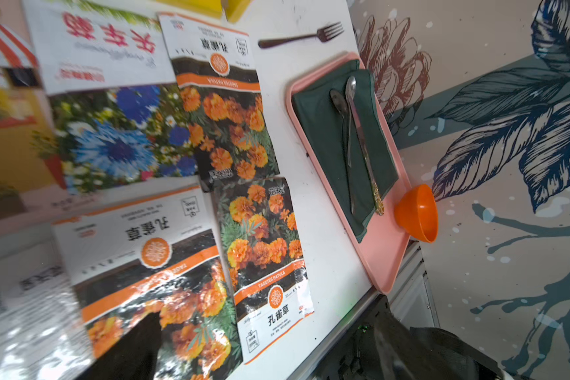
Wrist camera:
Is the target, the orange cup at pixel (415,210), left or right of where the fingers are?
From what I can see, right.

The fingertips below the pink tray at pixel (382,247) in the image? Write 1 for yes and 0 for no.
1.

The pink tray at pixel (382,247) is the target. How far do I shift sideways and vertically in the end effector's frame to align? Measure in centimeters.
In the gripper frame, pointing the fingers straight at the pink tray at pixel (382,247) calls for a shift of 21.6 centimeters right and 18.9 centimeters down.

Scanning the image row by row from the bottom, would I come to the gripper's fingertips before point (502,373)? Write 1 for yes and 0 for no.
0.

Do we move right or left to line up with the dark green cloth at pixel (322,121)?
My answer: right.

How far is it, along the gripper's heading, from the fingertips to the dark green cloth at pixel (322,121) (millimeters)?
309 millimeters ahead.

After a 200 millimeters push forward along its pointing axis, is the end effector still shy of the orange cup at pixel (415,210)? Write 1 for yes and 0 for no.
1

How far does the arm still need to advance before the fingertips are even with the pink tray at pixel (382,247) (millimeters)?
274 millimeters in the pointing direction.

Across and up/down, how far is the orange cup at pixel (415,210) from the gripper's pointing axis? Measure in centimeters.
Move the gripper 28.2 centimeters right and 13.2 centimeters down.

